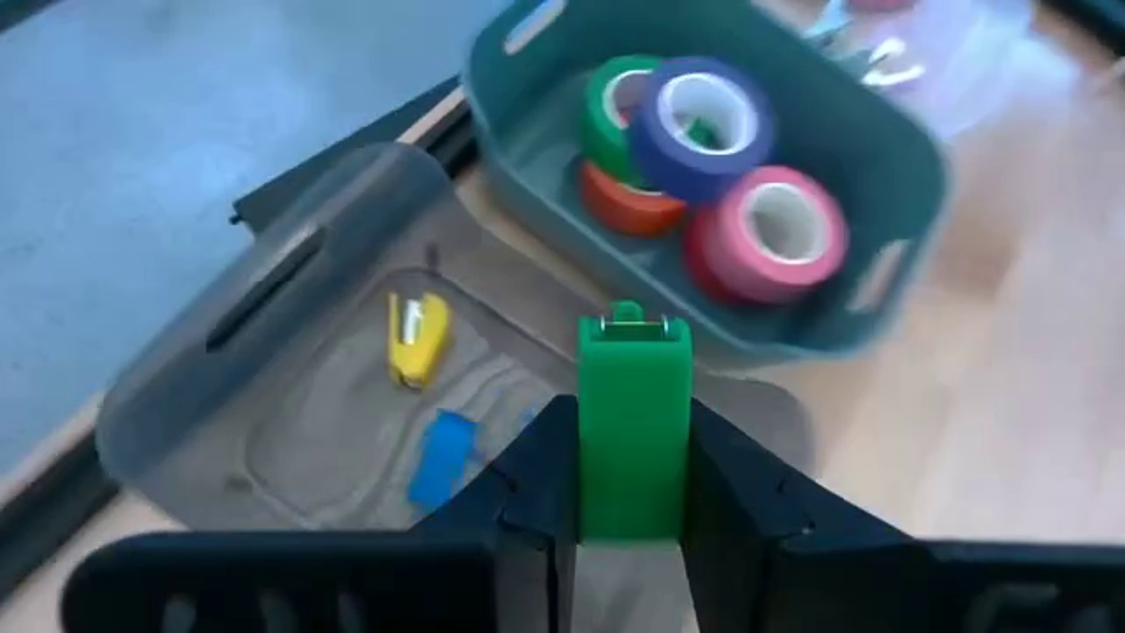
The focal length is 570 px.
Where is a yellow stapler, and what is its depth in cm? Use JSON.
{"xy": [417, 338], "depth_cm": 24.8}
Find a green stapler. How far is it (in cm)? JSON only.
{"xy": [635, 396], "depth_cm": 8.8}
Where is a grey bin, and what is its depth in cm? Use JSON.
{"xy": [264, 334], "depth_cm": 23.7}
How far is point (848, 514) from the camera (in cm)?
6.4
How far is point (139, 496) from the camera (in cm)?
22.2
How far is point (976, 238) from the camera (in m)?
0.370
